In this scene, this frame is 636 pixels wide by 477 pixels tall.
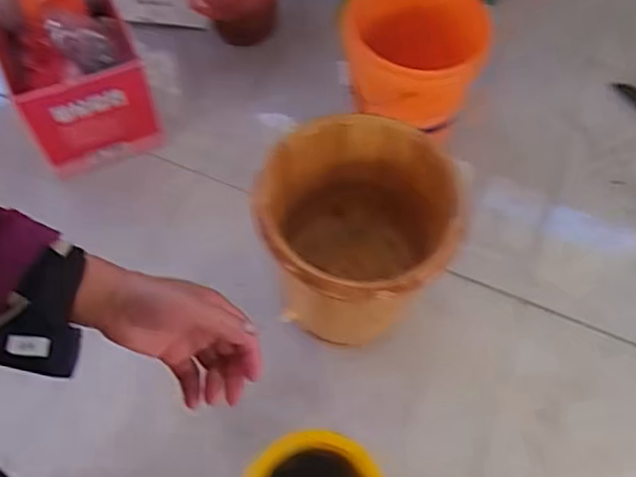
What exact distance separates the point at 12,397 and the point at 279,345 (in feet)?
1.569

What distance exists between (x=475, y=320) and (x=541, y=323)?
0.166m

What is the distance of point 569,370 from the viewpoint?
1262mm

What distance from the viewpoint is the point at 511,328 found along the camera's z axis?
1278 millimetres

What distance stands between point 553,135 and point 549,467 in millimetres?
960

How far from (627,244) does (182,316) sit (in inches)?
55.39

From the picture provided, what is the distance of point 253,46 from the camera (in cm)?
166.6

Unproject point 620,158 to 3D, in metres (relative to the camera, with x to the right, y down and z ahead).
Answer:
(0.782, -0.206, 1.507)

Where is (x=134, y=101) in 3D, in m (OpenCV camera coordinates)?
(-0.396, -0.297, 1.333)

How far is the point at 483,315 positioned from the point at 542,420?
9.33 inches

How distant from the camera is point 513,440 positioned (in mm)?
1180

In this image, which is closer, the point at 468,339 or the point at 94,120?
the point at 468,339

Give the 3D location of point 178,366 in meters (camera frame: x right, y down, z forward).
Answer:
(-0.115, 0.106, 0.513)

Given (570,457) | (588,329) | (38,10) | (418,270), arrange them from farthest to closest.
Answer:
1. (38,10)
2. (588,329)
3. (570,457)
4. (418,270)

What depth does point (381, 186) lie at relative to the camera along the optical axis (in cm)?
109.6

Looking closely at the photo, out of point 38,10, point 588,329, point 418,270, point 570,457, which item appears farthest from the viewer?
point 38,10

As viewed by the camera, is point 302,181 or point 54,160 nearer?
point 302,181

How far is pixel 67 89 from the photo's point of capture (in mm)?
1275

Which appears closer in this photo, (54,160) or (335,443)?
(335,443)

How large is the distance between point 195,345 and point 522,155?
1.458 m

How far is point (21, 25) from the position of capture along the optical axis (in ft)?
4.409

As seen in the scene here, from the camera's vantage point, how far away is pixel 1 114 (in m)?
1.739

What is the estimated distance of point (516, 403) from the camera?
1.217 m
